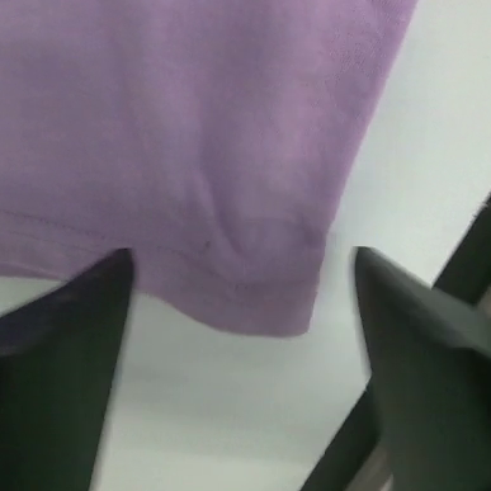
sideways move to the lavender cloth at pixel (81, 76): left 0.039 m
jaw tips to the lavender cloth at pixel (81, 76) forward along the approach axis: 0.026 m
